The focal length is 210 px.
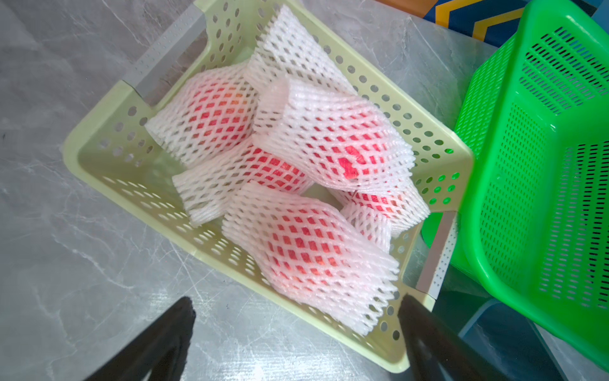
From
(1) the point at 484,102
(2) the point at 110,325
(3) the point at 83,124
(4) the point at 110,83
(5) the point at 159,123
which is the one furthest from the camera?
(1) the point at 484,102

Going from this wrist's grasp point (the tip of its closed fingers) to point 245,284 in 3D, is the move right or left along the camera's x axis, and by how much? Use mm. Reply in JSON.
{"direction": "left", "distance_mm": 37}

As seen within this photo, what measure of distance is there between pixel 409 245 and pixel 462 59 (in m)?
0.32

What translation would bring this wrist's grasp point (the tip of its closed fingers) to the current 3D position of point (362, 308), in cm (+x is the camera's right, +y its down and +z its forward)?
(4.5, 2.8, 5.3)

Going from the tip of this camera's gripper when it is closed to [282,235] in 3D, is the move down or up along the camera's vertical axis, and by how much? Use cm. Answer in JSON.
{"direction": "up", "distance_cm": 1.8}

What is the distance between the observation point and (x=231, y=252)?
18.8cm

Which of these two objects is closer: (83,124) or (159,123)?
(83,124)

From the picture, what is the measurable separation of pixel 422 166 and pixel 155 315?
0.33 metres

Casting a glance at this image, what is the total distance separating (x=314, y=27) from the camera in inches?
7.71

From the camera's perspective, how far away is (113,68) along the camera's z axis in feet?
0.74

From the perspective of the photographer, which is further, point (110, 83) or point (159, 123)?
point (110, 83)

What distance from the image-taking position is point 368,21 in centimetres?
31.8

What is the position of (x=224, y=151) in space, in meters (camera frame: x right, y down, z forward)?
(-0.069, -0.031, 0.201)

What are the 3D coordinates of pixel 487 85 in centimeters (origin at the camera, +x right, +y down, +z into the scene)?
(25.0, -12.5, 28.0)

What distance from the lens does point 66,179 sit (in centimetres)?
20.2

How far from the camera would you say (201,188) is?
170mm

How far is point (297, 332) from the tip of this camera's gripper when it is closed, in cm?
16.9

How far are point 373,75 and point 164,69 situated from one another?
7.24 inches

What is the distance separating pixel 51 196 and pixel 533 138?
0.65 metres

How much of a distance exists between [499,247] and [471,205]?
0.19m

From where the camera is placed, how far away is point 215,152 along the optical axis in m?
0.20

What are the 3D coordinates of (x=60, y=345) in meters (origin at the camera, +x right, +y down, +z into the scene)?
(-0.206, 0.129, 0.184)

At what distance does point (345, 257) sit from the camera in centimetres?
14.7

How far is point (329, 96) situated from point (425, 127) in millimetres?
143

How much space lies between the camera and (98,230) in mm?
202

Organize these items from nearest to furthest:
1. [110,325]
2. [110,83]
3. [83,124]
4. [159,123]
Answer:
[83,124], [159,123], [110,325], [110,83]

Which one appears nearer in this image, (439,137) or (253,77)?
(253,77)
